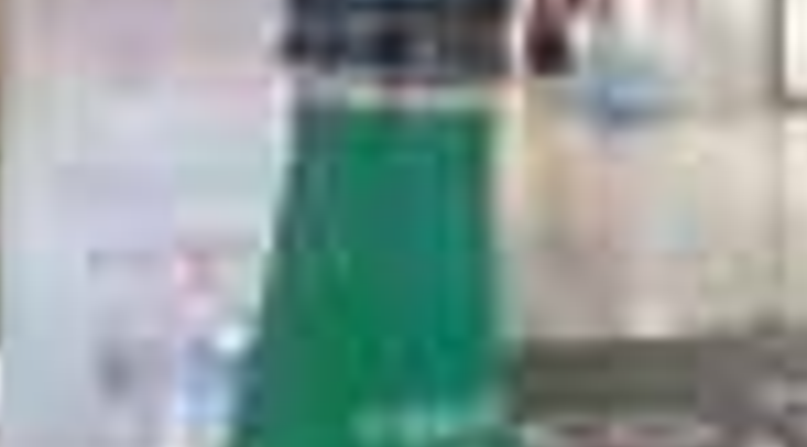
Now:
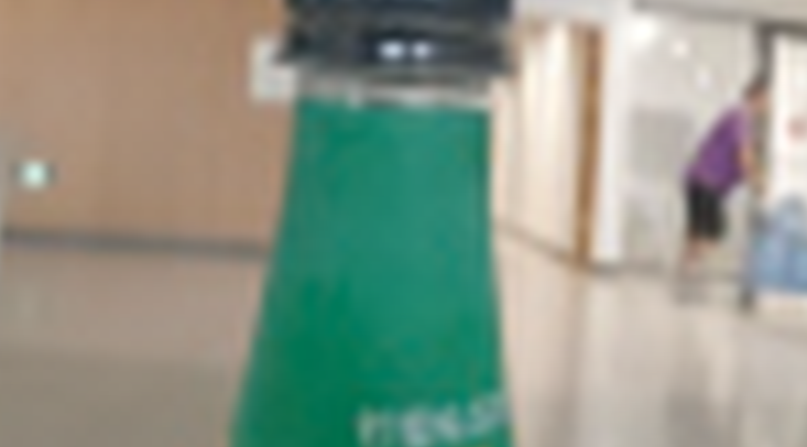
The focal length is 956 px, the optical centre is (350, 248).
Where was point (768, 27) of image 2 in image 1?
out of view
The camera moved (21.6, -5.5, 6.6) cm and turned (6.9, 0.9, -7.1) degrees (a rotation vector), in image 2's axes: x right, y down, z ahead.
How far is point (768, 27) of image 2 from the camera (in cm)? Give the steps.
Same point in image 1: out of view, so can't triangulate
Depth by eye ≈ 706.8 cm
